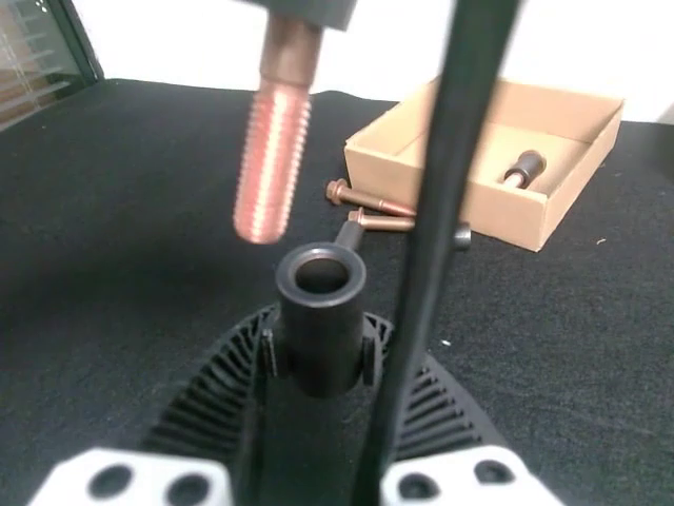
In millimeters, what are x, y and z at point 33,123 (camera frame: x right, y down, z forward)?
(-371, -150, 594)

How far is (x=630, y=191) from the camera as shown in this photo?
0.346 m

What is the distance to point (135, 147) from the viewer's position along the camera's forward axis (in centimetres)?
48.8

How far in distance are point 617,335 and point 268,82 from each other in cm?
24.5

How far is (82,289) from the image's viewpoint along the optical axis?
31.7cm

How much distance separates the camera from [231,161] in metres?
0.433

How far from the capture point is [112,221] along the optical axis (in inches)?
14.97

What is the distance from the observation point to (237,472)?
0.081 metres

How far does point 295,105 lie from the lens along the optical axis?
0.289 feet

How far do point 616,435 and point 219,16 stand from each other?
0.526 meters

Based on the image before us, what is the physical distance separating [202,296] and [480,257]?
0.178 m

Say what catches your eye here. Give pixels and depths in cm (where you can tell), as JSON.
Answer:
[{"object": "dark cable", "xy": [448, 211]}, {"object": "black sleeve", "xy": [320, 286], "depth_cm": 11.2}]

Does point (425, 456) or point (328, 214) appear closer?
point (425, 456)

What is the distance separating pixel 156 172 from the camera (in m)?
0.437

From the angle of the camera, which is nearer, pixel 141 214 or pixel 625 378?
pixel 625 378

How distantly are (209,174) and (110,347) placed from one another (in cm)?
19.2

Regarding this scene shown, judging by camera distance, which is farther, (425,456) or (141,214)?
(141,214)

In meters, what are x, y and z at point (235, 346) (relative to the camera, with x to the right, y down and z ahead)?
(-0.022, 0.023, 0.107)
